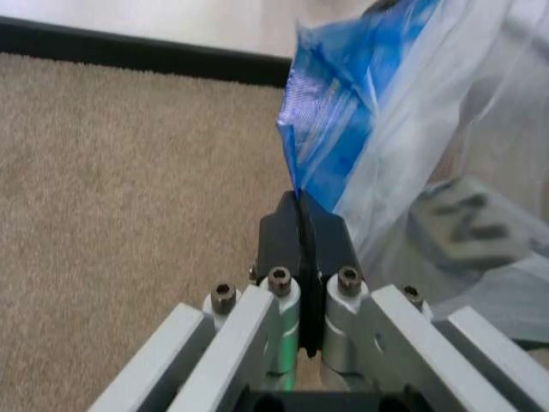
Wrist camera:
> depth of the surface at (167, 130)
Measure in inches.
16.8 inches
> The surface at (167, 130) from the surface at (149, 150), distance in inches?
1.4 inches
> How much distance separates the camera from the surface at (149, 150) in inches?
16.2 inches
